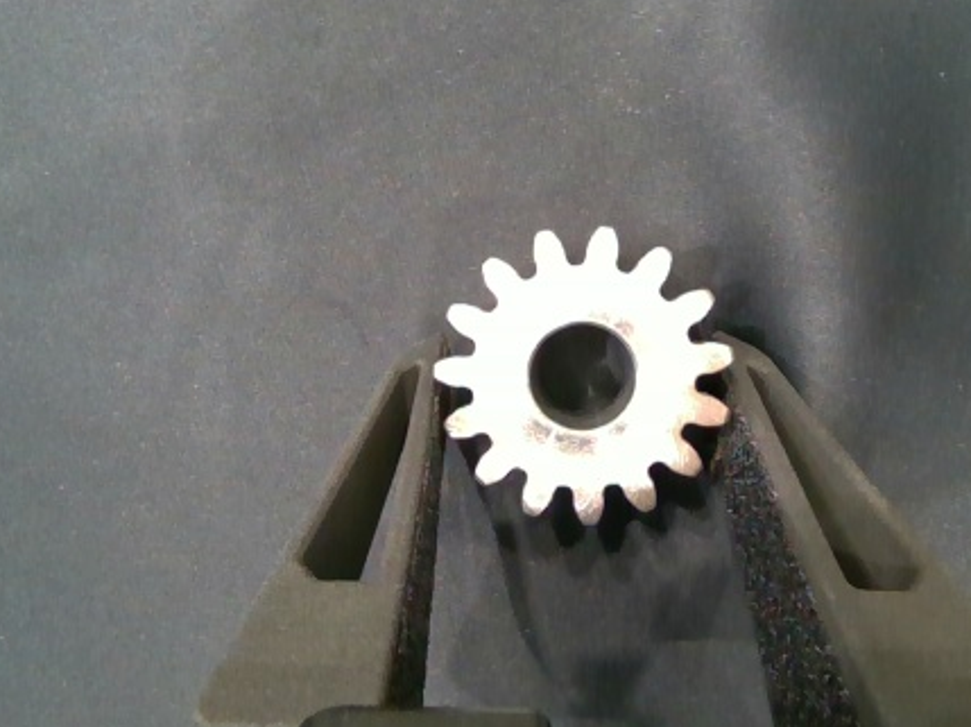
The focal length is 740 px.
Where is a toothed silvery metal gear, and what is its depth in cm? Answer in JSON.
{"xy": [585, 368], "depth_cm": 12.1}
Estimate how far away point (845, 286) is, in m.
0.119
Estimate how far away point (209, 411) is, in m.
0.130
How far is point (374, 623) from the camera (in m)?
0.071
